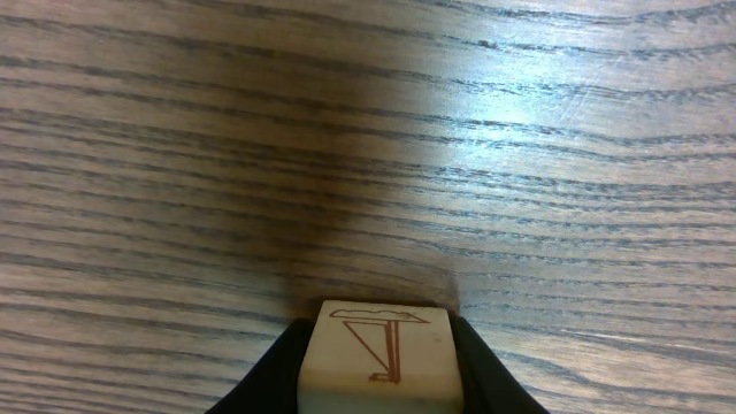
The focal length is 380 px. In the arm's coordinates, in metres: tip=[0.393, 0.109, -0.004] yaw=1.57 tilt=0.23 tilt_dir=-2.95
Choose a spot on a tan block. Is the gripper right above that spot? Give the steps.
Tan block: at (380, 367)
Going straight down, the gripper lands at: (365, 340)
Offset right in the image ≈ 0.004 m
Offset up in the image ≈ 0.007 m, after correcting for the viewing angle (in raw pixels, the point is below the landing spot)
Image right, in the arm's axes = (cos(yaw), sin(yaw)) = (cos(1.57), sin(1.57)) = (0.001, 1.000)
Image up, in the arm's axes = (-sin(yaw), cos(yaw)) = (-1.000, 0.001)
Move = offset right × image right + offset up × image up = 0.004 × (0.001, 1.000) + 0.007 × (-1.000, 0.001) = (-0.007, 0.004) m
New position = tip + move = (0.393, 0.109) + (-0.007, 0.004) = (0.386, 0.113) m
Distance to move = √((-0.007)² + 0.004²) = 0.008 m
Lined up (within 0.02 m)? 0.008 < 0.02, so yes
